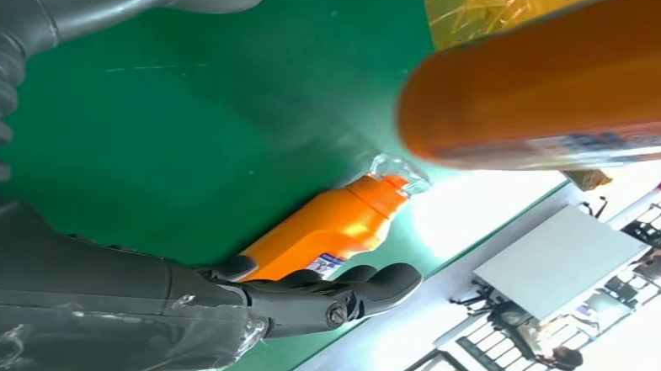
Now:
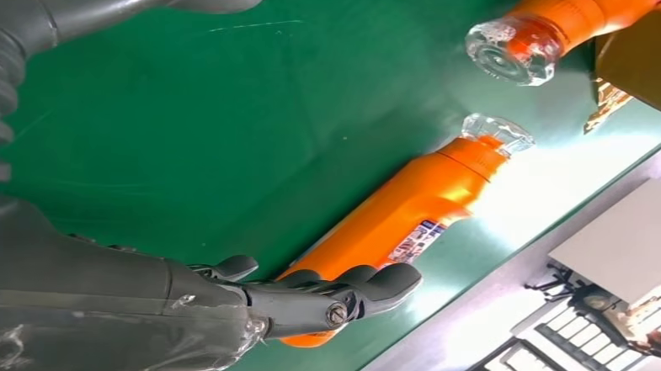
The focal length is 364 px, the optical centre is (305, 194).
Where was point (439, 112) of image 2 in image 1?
[349, 149]
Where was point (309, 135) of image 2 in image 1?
[213, 167]
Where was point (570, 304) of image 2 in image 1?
[489, 318]
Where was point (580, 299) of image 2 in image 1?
[498, 314]
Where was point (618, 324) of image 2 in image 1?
[529, 339]
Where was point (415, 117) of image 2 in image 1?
[325, 153]
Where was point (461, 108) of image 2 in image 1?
[372, 146]
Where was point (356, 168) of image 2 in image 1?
[264, 198]
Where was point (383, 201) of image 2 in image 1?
[287, 232]
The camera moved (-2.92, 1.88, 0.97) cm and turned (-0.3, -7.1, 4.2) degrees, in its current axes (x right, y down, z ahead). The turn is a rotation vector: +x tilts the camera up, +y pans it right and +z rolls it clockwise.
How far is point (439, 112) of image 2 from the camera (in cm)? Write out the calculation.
In image 1: (349, 149)
Lens distortion: small
Without the rotation = (349, 149) rotated by (0.3, 7.1, -4.2) degrees = (392, 141)
Shift in x = 392 - 439 = -47 px
Pixels from centre = 392 - 305 = 87 px
Depth = (focal length · move right - pixels from centre · move ahead) / shift = (364 · (-2.92) - 87 · 0.97) / (-47) = (-1062.88 - 84.39) / (-47) = -1147.27 / (-47) = 24.4 cm
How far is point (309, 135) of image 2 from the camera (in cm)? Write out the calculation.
In image 1: (213, 167)
Lens distortion: small
Without the rotation = (213, 167) rotated by (0.3, 7.1, -4.2) degrees = (258, 171)
Shift in x = 258 - 309 = -51 px
Pixels from centre = 258 - 305 = -47 px
Depth = (focal length · move right - pixels from centre · move ahead) / shift = (364 · (-2.92) - (-47) · 0.97) / (-51) = (-1062.88 - (-45.59)) / (-51) = -1017.29 / (-51) = 19.9 cm
